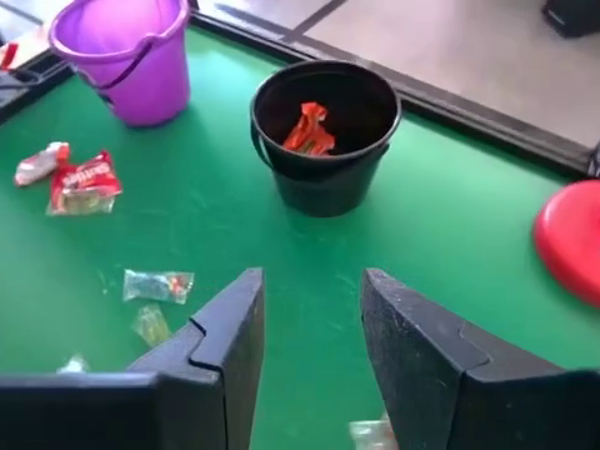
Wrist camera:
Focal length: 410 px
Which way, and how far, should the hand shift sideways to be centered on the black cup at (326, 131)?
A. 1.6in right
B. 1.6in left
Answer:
A
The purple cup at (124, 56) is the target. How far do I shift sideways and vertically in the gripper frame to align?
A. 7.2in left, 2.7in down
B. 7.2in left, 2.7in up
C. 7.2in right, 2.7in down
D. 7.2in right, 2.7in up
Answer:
B
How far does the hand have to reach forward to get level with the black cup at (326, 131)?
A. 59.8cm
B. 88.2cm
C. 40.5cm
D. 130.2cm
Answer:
C
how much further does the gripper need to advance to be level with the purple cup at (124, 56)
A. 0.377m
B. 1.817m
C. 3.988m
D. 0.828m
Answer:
A
